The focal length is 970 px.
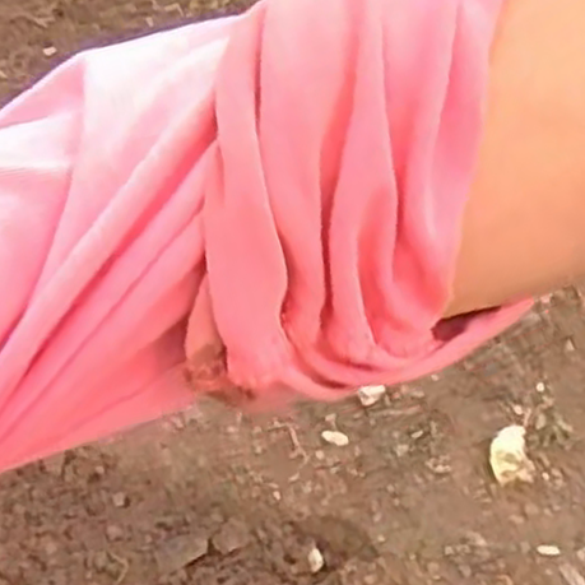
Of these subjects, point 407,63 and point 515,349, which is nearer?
point 407,63

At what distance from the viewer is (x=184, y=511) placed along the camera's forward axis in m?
1.58

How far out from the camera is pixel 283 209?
17.6cm

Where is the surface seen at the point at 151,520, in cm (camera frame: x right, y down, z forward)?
(-23.4, 37.9, 157.2)

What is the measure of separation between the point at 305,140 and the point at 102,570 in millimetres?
1377

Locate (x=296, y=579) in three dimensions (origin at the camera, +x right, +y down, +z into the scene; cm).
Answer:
(0.7, 44.7, 148.7)

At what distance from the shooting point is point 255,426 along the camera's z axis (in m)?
1.74

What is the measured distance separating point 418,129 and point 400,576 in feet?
4.58

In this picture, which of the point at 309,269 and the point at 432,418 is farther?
the point at 432,418

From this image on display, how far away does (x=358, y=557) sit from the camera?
1.54 meters

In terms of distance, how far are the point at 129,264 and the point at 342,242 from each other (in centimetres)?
4.0

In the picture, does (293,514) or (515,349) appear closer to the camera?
(293,514)

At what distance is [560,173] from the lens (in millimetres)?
185

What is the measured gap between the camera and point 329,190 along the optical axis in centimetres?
17.5

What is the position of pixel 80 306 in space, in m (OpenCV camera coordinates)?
(-0.040, 0.003, 0.179)

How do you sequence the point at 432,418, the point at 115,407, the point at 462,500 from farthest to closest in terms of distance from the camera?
1. the point at 432,418
2. the point at 462,500
3. the point at 115,407

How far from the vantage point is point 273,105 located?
0.17 meters

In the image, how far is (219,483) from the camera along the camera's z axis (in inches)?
63.89

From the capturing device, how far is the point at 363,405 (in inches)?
72.22

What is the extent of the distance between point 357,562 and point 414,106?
55.52 inches

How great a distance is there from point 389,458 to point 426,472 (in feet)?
0.25

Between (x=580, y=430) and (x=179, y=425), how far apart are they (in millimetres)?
738

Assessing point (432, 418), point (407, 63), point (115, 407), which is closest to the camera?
point (407, 63)
